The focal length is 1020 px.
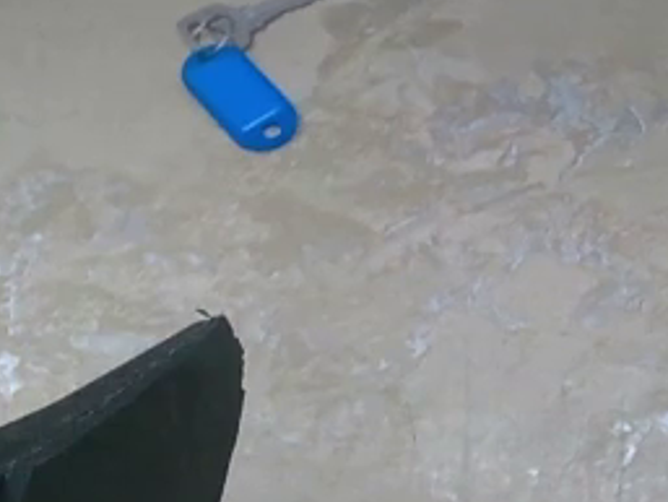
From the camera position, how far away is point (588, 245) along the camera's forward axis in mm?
298

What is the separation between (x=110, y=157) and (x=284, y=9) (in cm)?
8.1

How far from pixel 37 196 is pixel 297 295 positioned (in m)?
0.089

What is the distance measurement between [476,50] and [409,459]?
148mm

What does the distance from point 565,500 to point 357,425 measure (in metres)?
0.058

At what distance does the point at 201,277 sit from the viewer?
307 mm

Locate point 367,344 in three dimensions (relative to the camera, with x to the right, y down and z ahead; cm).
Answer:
(1.0, 2.6, 28.9)

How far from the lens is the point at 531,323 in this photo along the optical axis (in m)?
0.286

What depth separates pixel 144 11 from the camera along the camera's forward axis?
1.215ft

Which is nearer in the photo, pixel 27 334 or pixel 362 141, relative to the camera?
pixel 27 334

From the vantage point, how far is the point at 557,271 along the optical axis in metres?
0.295

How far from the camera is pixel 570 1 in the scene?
35.5 centimetres

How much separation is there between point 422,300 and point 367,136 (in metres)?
0.063

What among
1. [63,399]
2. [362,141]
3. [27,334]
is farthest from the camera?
[362,141]

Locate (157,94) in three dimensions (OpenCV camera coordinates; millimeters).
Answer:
(-56, -51, 348)

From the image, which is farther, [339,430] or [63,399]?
[339,430]

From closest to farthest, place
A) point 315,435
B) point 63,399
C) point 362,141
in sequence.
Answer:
point 63,399, point 315,435, point 362,141

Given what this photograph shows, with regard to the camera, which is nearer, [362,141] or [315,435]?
[315,435]

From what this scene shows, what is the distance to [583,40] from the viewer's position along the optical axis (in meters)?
0.345

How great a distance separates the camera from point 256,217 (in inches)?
12.46

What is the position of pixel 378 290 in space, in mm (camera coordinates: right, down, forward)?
(13, 11, 298)

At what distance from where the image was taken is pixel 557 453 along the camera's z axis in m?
0.264
